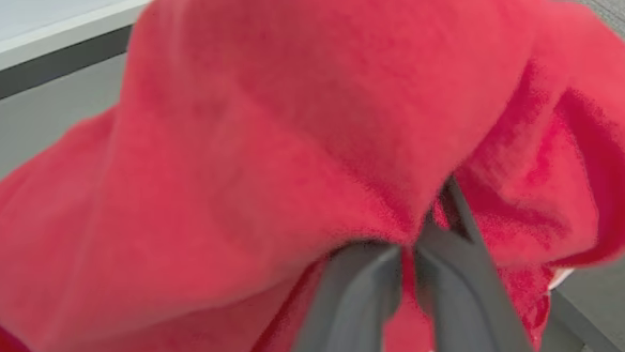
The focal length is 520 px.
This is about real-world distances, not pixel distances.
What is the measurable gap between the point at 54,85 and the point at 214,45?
61.8cm

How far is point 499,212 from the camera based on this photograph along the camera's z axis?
0.103 meters

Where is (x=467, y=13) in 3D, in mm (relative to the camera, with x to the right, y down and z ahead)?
(26, -27, 83)

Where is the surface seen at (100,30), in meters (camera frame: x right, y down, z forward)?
(-0.238, -0.166, 0.615)

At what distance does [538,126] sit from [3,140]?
61.3 centimetres

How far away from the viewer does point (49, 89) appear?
0.633 meters

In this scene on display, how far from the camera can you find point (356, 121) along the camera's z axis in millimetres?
83

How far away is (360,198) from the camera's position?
0.086 m

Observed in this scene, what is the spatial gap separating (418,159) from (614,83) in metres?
0.053

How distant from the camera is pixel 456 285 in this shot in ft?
0.250

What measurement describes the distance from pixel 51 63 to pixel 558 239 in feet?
2.086

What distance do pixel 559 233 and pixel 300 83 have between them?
6.2 centimetres

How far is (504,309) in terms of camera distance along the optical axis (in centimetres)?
7.1

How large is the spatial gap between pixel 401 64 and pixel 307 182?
24mm

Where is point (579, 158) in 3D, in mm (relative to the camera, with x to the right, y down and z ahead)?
(56, -3, 103)

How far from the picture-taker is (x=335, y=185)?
8.6 centimetres

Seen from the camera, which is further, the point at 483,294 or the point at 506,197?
the point at 506,197

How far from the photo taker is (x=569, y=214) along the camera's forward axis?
101 millimetres

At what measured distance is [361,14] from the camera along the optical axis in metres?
0.080
